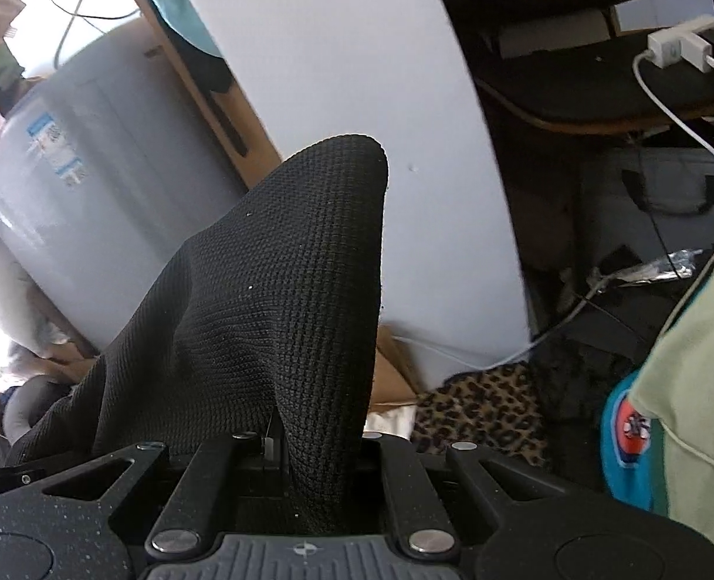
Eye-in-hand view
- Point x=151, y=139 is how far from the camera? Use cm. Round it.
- 73 cm.
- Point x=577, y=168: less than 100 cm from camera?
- Yes.
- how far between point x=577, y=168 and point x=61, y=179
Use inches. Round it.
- 36 in.
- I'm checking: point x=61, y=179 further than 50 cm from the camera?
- Yes.
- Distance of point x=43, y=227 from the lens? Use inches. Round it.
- 29 in.
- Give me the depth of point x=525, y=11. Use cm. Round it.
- 76 cm.
